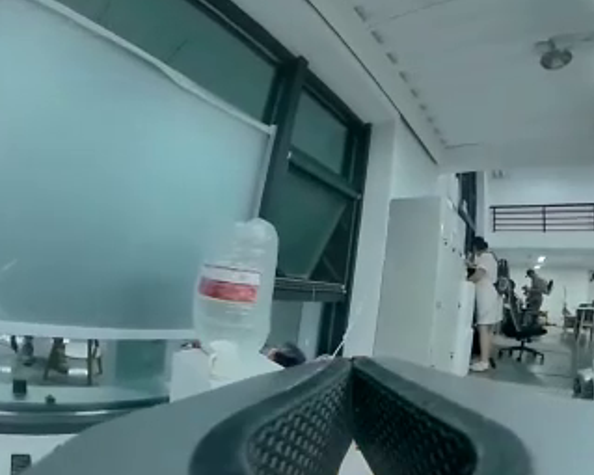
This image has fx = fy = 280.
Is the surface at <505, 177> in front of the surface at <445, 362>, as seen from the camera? No.
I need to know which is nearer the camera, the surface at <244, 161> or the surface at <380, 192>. surface at <244, 161>
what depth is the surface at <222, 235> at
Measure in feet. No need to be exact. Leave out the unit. 3
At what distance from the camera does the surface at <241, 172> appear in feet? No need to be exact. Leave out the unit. 5
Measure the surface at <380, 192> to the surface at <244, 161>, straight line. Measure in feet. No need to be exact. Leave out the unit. 4
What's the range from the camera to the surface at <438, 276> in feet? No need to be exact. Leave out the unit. 6
